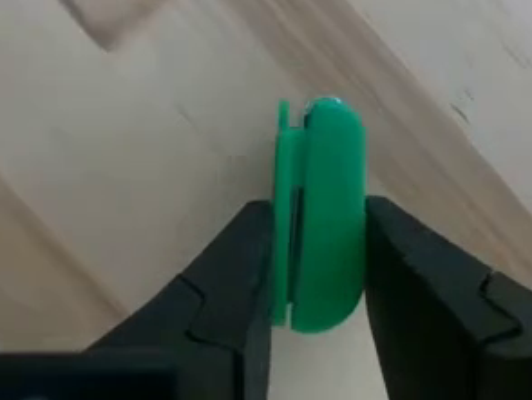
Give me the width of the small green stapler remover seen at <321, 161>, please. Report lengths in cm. Probably around 1.6 cm.
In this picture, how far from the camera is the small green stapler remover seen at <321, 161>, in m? 0.101 m, roughly.
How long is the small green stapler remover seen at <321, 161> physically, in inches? That's around 1.6 in.
